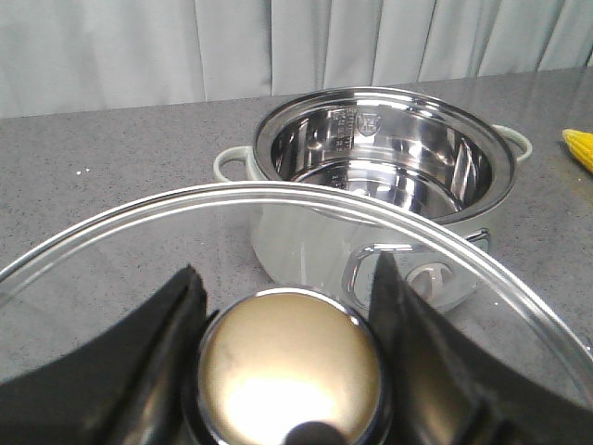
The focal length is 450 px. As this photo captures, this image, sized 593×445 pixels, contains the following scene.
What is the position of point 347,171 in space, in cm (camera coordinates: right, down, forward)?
(5.9, -3.5, 52.8)

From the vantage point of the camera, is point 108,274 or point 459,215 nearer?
point 459,215

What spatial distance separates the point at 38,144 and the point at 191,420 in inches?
26.52

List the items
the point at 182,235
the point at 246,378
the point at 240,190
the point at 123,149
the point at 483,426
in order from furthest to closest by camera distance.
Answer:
the point at 123,149
the point at 182,235
the point at 240,190
the point at 246,378
the point at 483,426

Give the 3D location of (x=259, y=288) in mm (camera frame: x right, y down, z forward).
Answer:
(-9, 21, 107)

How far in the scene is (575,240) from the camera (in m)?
0.52

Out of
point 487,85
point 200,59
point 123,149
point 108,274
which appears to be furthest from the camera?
point 487,85

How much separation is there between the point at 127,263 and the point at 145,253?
0.070ft

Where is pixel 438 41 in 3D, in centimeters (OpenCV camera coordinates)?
(25.5, -28.9, 82.4)

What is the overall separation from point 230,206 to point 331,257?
0.470ft

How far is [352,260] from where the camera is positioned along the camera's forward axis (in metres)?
0.32

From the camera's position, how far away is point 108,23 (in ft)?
2.18

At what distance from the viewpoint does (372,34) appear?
79.1cm

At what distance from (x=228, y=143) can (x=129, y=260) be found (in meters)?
0.25

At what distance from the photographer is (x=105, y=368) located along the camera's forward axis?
7.3 cm

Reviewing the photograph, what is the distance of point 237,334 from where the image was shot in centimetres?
9.8

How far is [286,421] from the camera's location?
85 millimetres

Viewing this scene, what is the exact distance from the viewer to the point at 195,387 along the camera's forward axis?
9.1 centimetres

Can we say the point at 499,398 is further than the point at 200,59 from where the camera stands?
No

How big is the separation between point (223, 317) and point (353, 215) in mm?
119

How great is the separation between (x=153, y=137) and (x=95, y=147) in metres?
0.08

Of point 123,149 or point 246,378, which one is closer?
point 246,378

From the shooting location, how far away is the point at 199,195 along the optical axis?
19.8 cm
